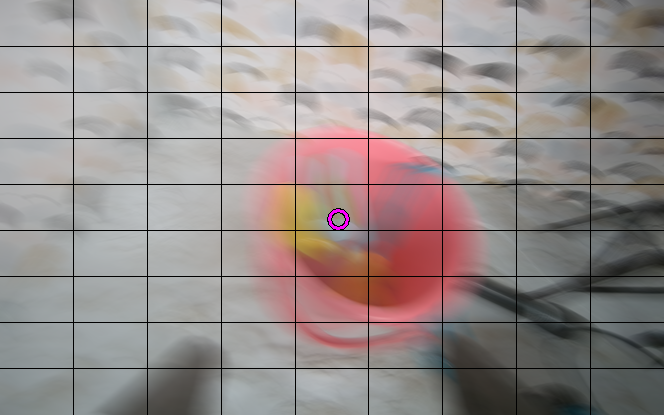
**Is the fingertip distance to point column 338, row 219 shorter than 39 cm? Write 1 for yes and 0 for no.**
1

